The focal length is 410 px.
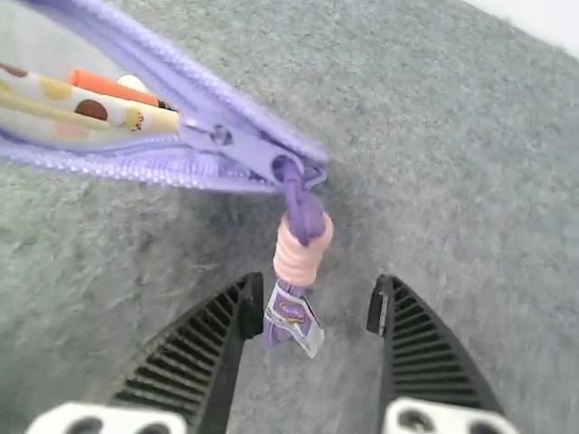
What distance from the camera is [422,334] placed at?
100mm

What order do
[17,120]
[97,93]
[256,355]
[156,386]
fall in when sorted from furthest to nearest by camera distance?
[256,355], [97,93], [17,120], [156,386]

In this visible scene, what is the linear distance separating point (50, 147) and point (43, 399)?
0.139 meters

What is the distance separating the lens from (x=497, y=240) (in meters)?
0.284

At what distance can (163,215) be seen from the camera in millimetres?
266

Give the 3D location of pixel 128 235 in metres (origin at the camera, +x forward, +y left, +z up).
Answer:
(0.258, 0.107, -0.011)

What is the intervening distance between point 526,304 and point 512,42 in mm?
248

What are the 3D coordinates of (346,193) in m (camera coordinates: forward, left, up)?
(0.288, -0.035, 0.017)

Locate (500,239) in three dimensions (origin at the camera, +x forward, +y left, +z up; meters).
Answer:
(0.285, -0.141, -0.015)

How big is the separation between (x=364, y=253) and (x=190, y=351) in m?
0.187

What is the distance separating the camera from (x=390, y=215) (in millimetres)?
284

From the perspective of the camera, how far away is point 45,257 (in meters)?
0.246

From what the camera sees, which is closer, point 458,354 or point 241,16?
point 458,354

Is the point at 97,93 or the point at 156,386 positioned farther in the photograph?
the point at 97,93

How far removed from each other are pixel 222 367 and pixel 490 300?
221 millimetres

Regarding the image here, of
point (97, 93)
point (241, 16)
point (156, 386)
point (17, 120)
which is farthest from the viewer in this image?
point (241, 16)

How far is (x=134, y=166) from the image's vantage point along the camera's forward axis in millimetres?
161

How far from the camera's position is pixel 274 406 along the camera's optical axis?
22.4cm

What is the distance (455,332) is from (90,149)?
223mm

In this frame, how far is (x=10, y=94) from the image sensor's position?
0.148m

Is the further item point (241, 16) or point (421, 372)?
point (241, 16)

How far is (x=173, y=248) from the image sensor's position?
0.257 metres

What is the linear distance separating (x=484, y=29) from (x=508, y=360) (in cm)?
29.6
